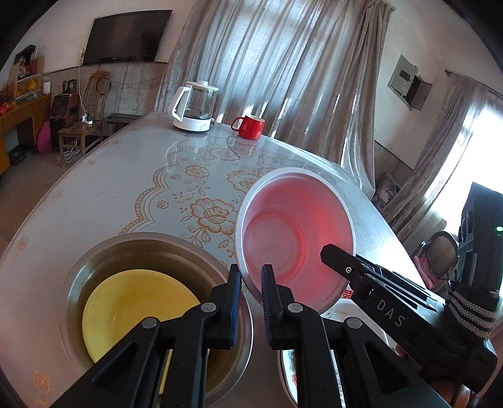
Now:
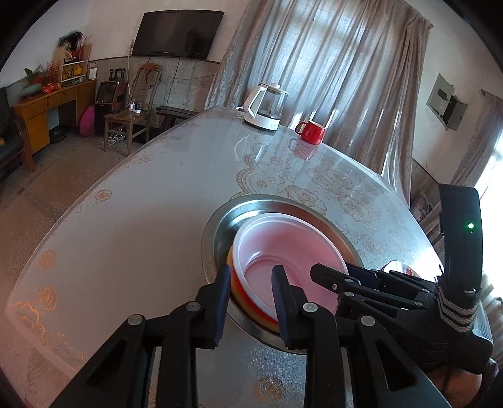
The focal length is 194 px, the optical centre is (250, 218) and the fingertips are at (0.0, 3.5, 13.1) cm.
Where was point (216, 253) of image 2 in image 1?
[71, 315]
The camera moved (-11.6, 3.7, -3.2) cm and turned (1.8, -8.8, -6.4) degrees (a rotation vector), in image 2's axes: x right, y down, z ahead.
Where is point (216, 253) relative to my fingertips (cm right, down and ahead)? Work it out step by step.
Match in image 1: (71, 315)
Lens distortion: too large to triangulate
Estimated depth ≈ 14.8 cm
Right of the camera = (x - centre x) · depth / focal length = (216 - 250) · 14.8 / 194 = -2.6 cm
Down from the camera = (y - centre y) · depth / focal length = (253 - 218) · 14.8 / 194 = 2.7 cm
Offset = (right, down, depth) - fingertips = (-2.6, 2.7, 14.8) - (0.0, 3.5, 13.1) = (-2.6, -0.8, 1.7) cm
Is that point where the fingertips would close? no
